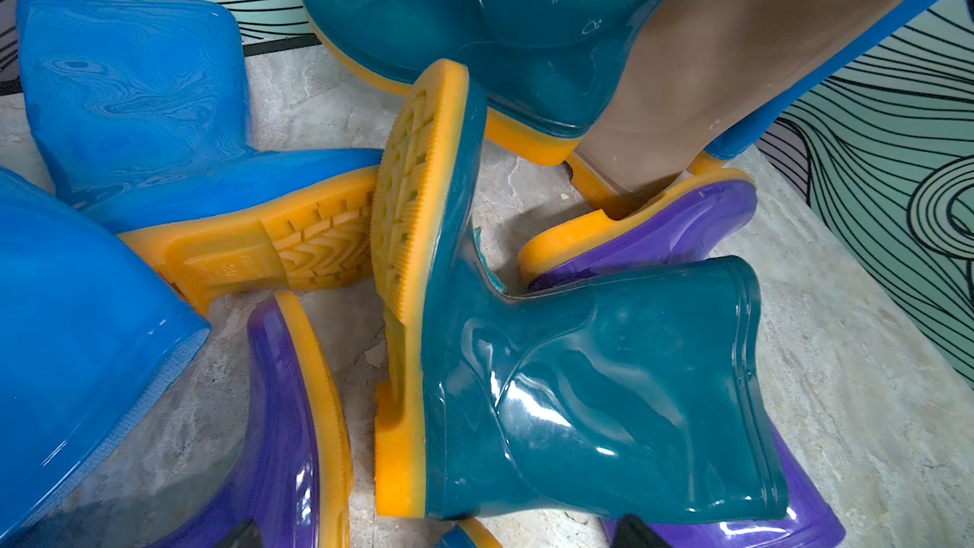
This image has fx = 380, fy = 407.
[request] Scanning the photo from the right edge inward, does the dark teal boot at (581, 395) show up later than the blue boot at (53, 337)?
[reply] No
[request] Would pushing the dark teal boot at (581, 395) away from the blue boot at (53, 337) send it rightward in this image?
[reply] Yes
